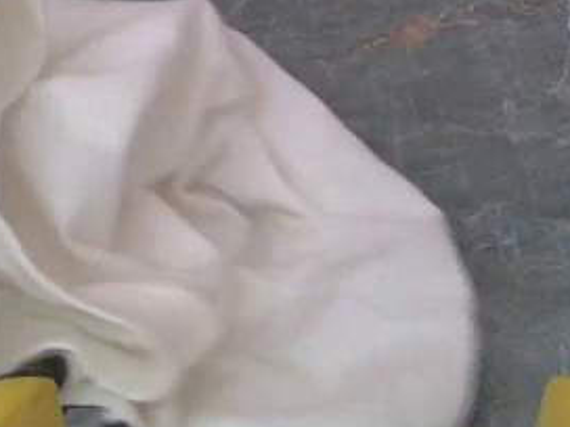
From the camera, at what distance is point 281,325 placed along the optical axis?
11.04 inches

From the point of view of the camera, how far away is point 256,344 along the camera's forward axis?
0.905 feet

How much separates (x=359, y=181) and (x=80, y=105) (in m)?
0.108

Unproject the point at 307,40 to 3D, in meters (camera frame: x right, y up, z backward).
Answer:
(0.009, 0.074, -0.344)

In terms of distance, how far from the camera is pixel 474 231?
0.292 m

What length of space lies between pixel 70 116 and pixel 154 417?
0.308 feet

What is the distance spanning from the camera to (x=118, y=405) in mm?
244

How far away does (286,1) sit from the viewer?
1.163 ft

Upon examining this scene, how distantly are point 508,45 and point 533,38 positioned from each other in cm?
1.0

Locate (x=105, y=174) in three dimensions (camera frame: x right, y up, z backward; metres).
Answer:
(-0.055, 0.012, -0.255)

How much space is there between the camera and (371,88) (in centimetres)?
32.6

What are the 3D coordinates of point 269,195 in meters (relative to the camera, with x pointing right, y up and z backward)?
(-0.006, 0.007, -0.308)

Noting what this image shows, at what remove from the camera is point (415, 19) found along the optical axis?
13.11 inches

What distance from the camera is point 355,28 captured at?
33.9cm

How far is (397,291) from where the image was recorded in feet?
0.926
